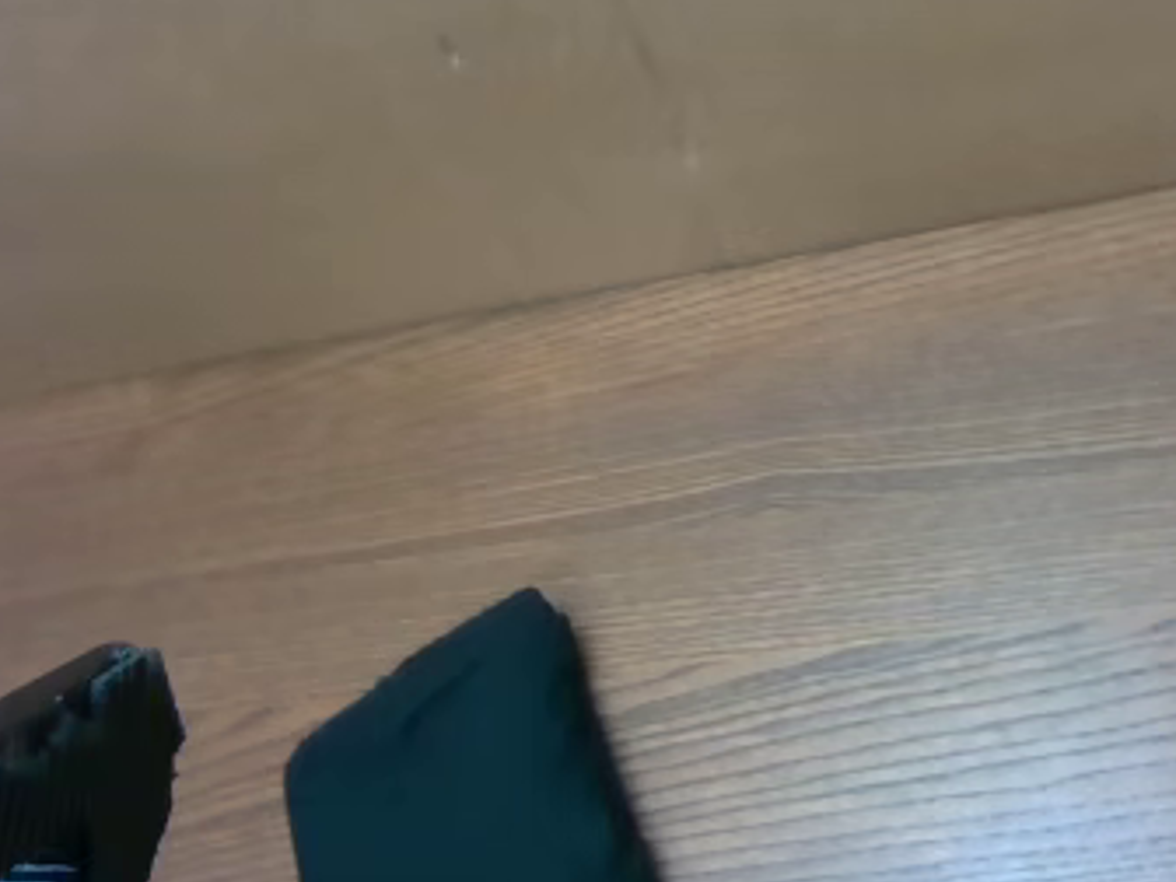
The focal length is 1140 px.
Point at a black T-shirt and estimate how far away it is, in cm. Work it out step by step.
Pixel: (467, 771)
Endpoints: (299, 866), (615, 752)
Apparent size = √((615 − 299)² + (866 − 752)²) = 336 px
Physical size ≈ 16.7 cm
Distance from the camera = focal length × physical size / apparent size = 1140 × 16.7 / 336 = 56.7 cm
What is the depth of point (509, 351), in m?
0.76
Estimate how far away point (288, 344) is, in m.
0.82
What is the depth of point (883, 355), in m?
0.67
